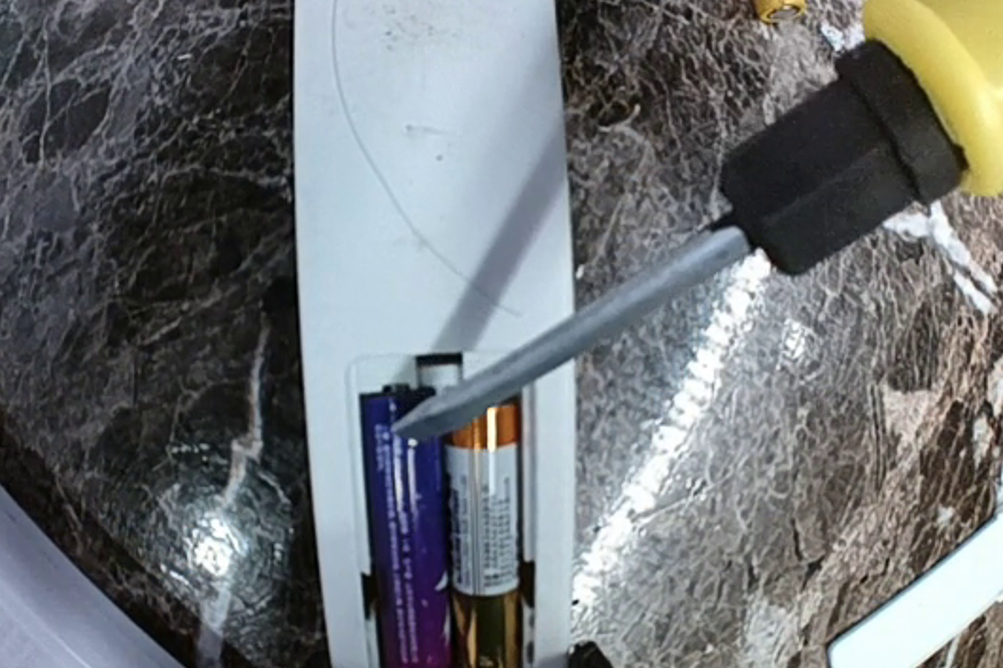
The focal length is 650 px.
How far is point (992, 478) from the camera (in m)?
0.111
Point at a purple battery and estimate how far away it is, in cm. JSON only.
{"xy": [412, 540], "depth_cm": 8.4}
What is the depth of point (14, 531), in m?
0.089
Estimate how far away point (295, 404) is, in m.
0.102
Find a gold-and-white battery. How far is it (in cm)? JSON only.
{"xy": [486, 540], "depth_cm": 8.4}
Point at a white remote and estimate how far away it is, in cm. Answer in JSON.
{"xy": [429, 163], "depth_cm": 7.9}
